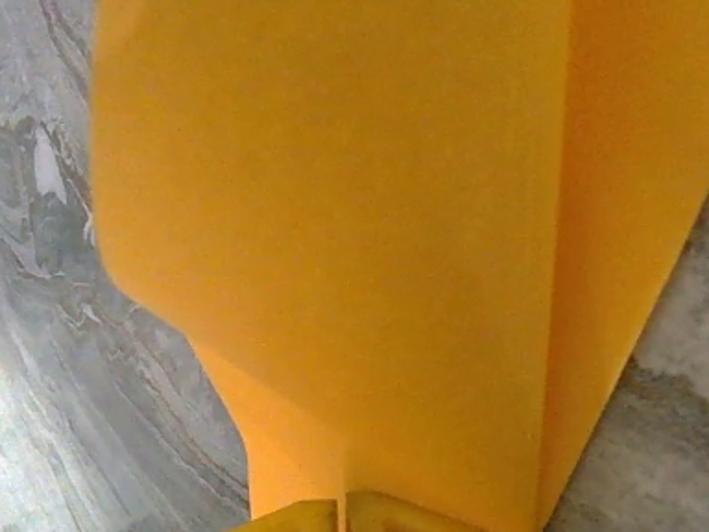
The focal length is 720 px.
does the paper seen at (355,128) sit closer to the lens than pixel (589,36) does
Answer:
no
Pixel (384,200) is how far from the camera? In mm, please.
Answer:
about 80 millimetres
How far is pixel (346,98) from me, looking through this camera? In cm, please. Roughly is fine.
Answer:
about 8 centimetres
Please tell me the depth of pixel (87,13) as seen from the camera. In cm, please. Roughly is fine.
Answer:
about 14 centimetres
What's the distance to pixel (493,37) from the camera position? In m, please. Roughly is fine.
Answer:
about 0.07 metres
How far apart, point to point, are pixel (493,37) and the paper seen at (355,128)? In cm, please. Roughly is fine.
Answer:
about 2 centimetres
